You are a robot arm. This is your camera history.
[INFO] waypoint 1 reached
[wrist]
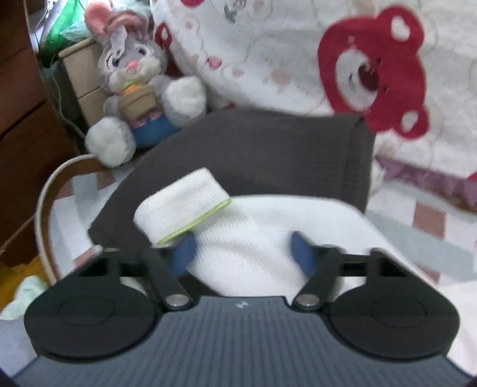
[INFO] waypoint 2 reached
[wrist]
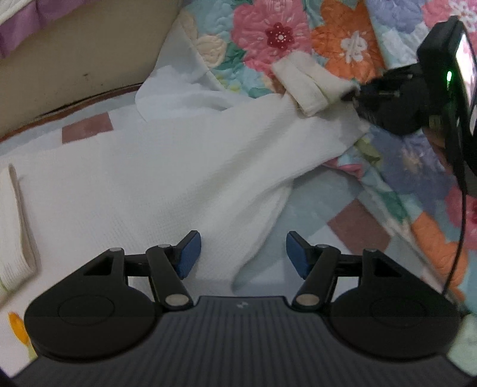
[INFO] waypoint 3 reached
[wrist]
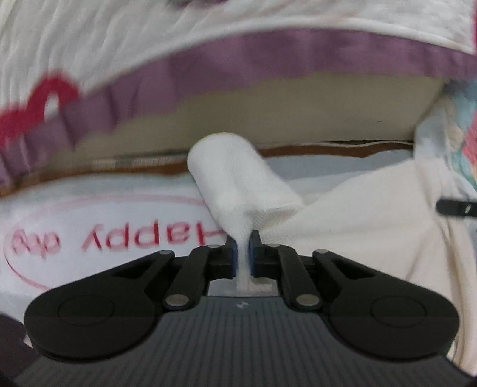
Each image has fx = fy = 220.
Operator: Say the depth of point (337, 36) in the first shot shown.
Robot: Approximately 30.2 cm.
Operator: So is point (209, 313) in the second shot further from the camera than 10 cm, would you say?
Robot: No.
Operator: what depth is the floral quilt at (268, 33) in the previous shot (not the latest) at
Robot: Approximately 26.2 cm.
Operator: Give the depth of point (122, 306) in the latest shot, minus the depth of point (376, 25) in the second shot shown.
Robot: -15.4 cm.
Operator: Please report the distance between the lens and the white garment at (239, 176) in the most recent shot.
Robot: Approximately 18.4 cm.
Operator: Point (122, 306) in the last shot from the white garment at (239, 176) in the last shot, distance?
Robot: Approximately 14.1 cm.
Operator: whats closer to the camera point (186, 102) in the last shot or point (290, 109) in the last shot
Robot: Point (186, 102) in the last shot.
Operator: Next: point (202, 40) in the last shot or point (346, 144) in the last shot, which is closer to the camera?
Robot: Point (202, 40) in the last shot.
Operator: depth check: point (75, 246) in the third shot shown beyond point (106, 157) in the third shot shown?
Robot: No.
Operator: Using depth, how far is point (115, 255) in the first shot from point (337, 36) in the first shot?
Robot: Approximately 43.9 cm.
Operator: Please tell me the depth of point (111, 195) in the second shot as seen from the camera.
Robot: Approximately 17.6 cm.
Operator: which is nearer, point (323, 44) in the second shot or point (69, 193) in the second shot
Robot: Point (69, 193) in the second shot.
